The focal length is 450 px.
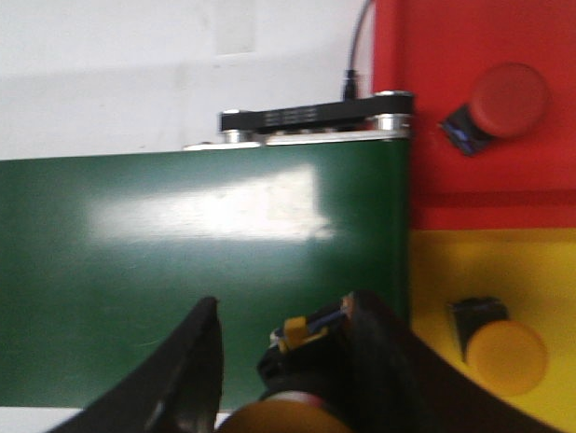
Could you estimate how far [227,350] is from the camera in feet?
0.85

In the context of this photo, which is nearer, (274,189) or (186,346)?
(186,346)

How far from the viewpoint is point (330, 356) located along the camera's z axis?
112 mm

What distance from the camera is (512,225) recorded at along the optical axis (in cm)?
26.8

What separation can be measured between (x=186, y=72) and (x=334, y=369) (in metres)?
0.28

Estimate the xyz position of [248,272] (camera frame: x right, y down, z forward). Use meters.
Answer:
(-0.022, 0.031, 0.258)

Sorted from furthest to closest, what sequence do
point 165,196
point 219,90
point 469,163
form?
point 219,90
point 469,163
point 165,196

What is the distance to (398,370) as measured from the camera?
7.9cm

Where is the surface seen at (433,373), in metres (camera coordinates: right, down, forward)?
(0.024, 0.026, 0.078)

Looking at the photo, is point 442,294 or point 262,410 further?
point 442,294

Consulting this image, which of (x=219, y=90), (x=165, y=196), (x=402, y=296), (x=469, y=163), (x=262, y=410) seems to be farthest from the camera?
(x=219, y=90)

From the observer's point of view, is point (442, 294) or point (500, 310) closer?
point (500, 310)

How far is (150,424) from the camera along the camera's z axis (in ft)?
0.21

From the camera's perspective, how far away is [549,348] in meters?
0.29

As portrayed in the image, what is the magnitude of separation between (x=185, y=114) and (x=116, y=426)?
293 mm

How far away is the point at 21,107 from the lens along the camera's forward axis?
0.36m

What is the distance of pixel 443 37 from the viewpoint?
30.3cm

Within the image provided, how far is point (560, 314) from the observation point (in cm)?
29.1

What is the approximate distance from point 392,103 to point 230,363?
0.17 meters

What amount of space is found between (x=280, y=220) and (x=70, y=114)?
0.20 meters

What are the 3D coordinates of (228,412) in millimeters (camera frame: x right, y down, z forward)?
(-33, 109, 259)

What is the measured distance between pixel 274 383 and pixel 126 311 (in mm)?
189

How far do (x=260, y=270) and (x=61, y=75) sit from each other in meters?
0.23
